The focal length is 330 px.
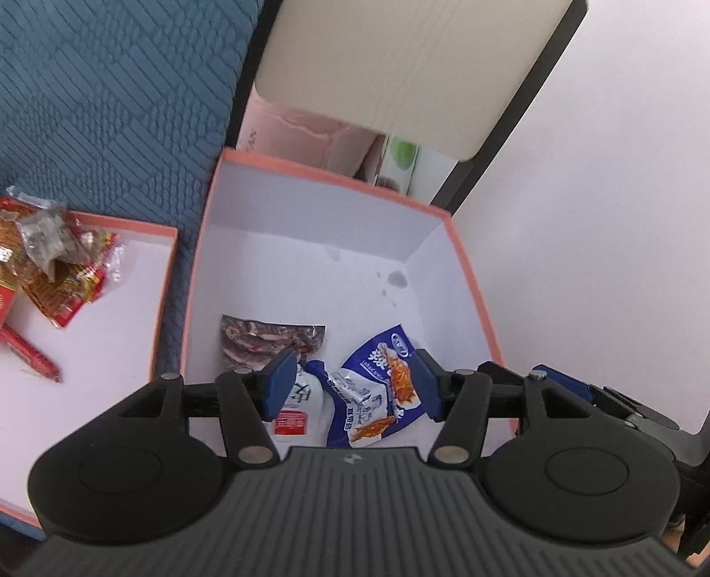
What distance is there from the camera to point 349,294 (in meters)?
0.433

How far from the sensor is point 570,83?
0.445 m

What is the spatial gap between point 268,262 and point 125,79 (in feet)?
0.861

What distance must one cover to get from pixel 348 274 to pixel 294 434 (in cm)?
22.5

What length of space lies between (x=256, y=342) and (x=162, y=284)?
4.94 inches

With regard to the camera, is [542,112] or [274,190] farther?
[542,112]

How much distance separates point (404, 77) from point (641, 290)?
0.428m

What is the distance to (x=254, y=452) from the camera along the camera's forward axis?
0.062 metres

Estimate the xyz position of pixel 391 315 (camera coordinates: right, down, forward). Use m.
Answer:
(0.045, 0.038, 0.449)

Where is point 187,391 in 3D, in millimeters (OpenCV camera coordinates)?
(-50, 31, 88)

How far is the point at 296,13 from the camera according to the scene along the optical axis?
234mm

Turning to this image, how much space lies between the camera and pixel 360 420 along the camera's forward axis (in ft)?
1.042

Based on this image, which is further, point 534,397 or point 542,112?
point 542,112

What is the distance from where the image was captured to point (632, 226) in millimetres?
369

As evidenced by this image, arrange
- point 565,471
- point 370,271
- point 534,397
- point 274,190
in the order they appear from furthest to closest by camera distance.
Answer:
point 370,271 → point 274,190 → point 534,397 → point 565,471

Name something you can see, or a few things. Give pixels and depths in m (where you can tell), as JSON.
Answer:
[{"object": "shallow lid-tray", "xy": [160, 284], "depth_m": 0.324}, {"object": "blue spicy-strip packet", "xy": [382, 386], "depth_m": 0.356}, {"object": "brown-and-white packet", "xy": [271, 342], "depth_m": 0.339}, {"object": "red sausage stick", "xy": [29, 353]}]

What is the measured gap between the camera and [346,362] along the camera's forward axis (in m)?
0.377

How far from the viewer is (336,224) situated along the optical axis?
42.8 centimetres
